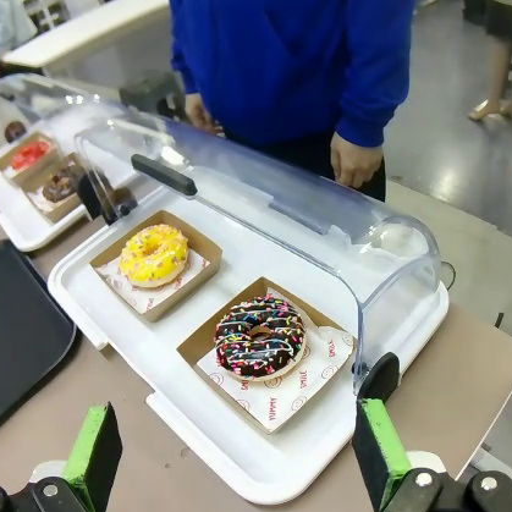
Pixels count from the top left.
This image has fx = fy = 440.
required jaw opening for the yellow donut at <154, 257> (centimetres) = 9
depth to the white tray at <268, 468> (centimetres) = 38
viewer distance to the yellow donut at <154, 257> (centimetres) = 54
